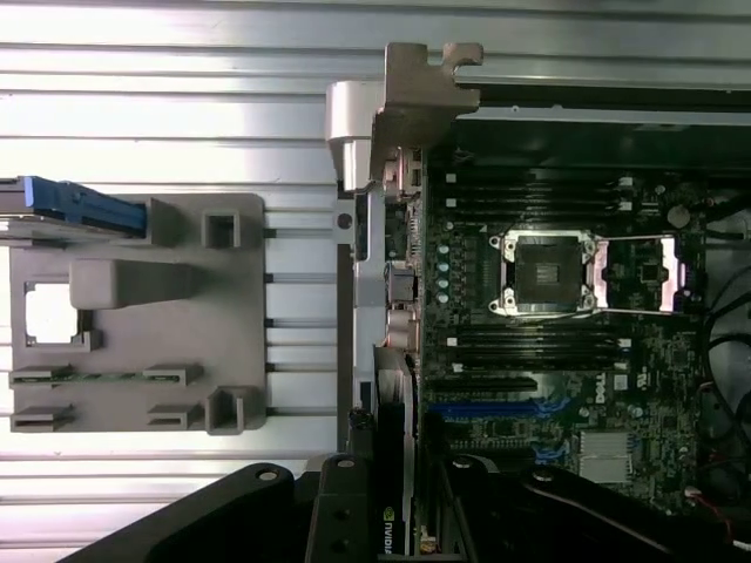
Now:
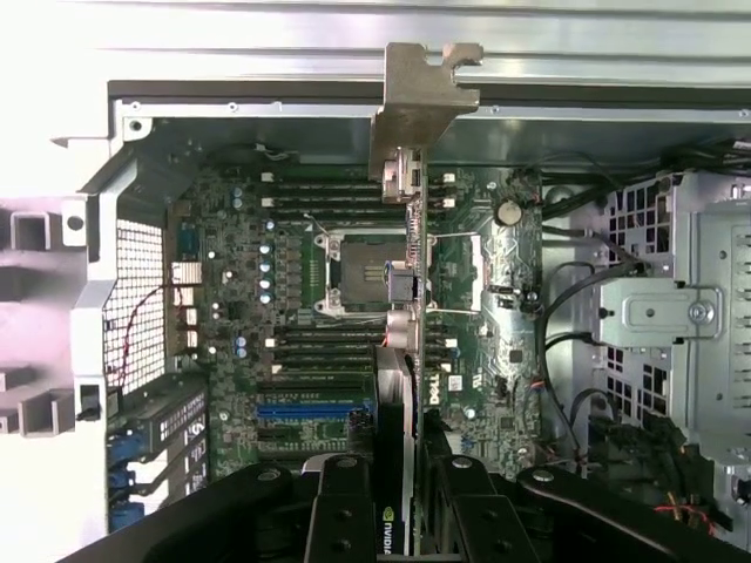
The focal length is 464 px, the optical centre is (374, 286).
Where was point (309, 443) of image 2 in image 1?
[478, 441]
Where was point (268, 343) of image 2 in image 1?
[449, 341]
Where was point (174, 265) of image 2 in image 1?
hidden
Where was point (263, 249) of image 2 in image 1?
[442, 249]
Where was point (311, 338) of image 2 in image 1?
[483, 337]
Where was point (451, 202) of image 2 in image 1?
[628, 205]
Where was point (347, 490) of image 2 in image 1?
on the gripper
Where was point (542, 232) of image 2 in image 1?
[706, 236]
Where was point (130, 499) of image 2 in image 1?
hidden
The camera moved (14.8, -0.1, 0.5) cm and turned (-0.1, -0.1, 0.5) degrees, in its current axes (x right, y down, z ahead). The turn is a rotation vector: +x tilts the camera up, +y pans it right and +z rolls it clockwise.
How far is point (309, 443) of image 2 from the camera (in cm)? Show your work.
In image 1: (478, 441)
Lens distortion: small
Without the rotation = (478, 441) rotated by (0.1, 0.1, -0.5) degrees = (480, 439)
Shift in x = 480 - 309 = 171 px
Pixels from centre = 480 - 374 = 106 px
Depth = (focal length * move right - pixels from centre * move ahead) / shift = (464 * 14.8 - 106 * 0.5) / 171 = (6867.2 - 53) / 171 = 6814.2 / 171 = 39.8 cm
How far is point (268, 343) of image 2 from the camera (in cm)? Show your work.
In image 1: (449, 341)
Lens distortion: small
Without the rotation = (449, 341) rotated by (0.1, 0.1, -0.5) degrees = (450, 340)
Shift in x = 450 - 268 = 182 px
Pixels from centre = 450 - 374 = 76 px
Depth = (focal length * move right - pixels from centre * move ahead) / shift = (464 * 14.8 - 76 * 0.5) / 182 = (6867.2 - 38) / 182 = 6829.2 / 182 = 37.5 cm
